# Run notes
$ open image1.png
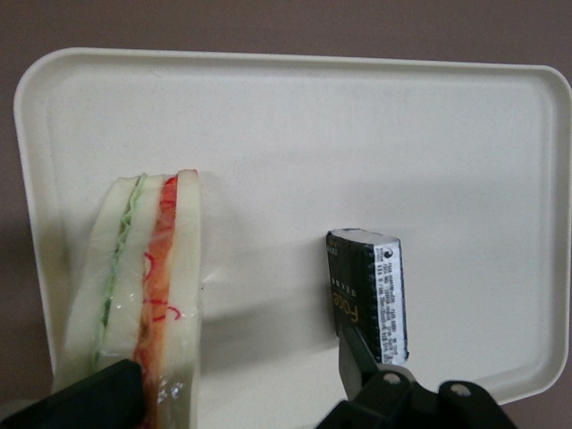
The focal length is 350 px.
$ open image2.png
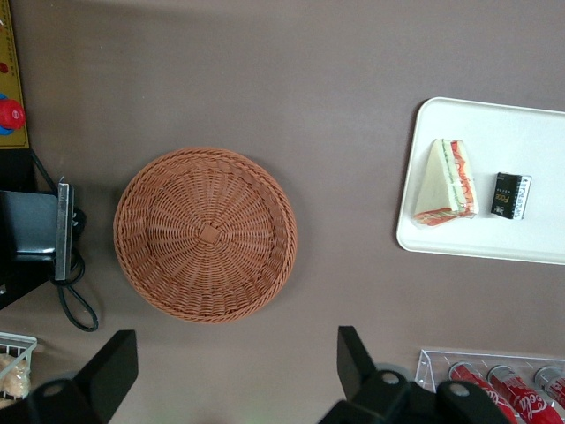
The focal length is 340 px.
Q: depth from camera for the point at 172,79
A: 21.4 inches
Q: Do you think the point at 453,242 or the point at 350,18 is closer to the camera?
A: the point at 350,18
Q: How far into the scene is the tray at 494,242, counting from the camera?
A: 24.6 inches
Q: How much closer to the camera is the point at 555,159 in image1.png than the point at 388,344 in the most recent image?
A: 14.9 inches
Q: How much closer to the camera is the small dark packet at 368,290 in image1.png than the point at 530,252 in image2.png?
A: 17.5 inches
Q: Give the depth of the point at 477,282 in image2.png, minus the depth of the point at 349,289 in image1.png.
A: 17.3 inches
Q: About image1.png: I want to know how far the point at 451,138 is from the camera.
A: 10.1 inches
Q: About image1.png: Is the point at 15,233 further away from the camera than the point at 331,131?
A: no
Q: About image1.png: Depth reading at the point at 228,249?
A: 8.5 inches
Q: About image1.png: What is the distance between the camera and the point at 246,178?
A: 8.5 inches
